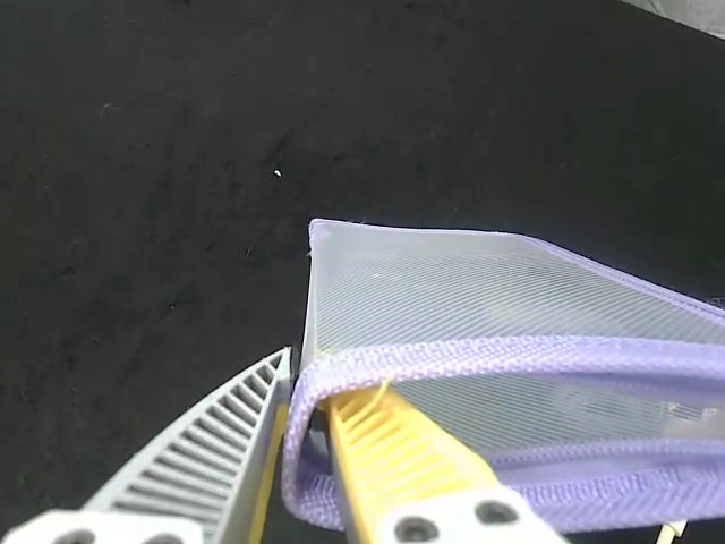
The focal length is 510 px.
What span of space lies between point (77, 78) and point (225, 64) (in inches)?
3.72

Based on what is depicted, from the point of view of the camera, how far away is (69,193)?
0.304 metres

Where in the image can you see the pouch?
[487,329]

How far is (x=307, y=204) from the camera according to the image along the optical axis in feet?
1.004

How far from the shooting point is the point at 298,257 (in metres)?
0.295

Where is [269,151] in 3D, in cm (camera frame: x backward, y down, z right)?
(-31.7, -7.0, -4.9)

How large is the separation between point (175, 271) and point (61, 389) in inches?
3.23

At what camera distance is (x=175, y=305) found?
0.283m

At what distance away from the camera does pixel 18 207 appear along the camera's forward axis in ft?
0.982

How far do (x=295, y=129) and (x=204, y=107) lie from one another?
6.0 centimetres

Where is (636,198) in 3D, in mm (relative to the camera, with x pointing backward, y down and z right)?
(-309, -39, 172)

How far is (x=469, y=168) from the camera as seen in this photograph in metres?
0.315

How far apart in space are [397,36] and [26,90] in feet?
0.793

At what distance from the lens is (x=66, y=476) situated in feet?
0.830

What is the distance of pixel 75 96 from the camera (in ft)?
1.070
